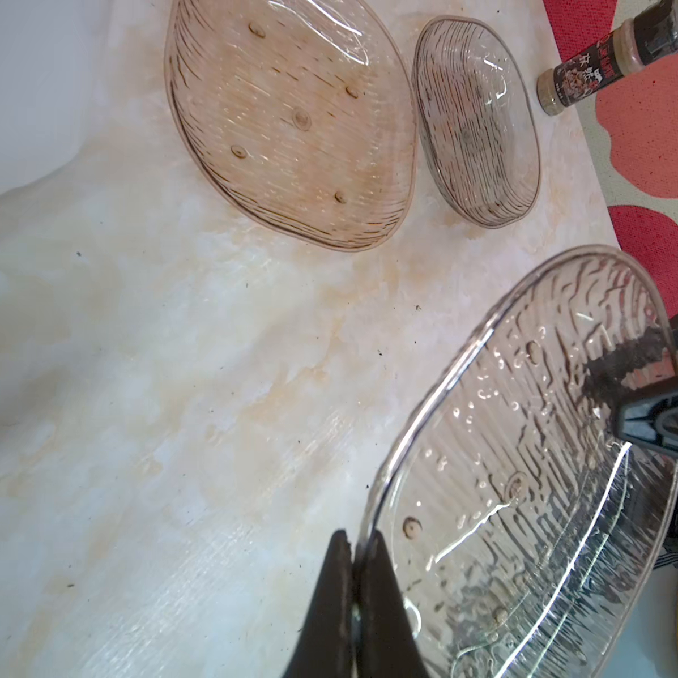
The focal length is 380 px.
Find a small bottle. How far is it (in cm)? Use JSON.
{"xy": [647, 37], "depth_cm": 30.5}
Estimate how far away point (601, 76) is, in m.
0.339
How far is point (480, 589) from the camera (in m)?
0.123
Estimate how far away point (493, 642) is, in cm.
12.7
